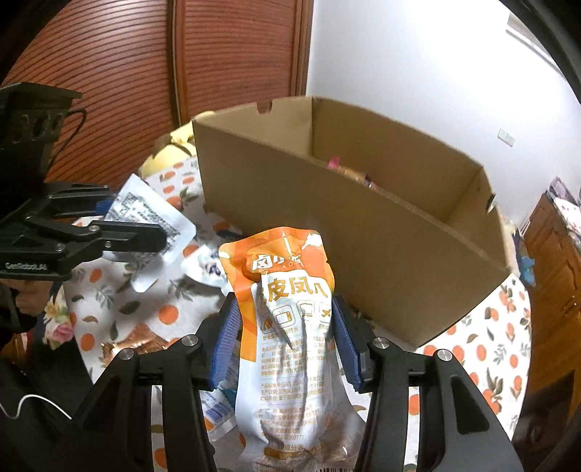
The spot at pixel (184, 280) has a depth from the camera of 0.211 metres.
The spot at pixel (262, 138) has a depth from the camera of 0.294 metres.
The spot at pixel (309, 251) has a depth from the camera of 0.128 metres.
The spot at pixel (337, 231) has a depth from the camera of 0.157 metres.
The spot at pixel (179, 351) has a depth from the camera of 0.068 metres.
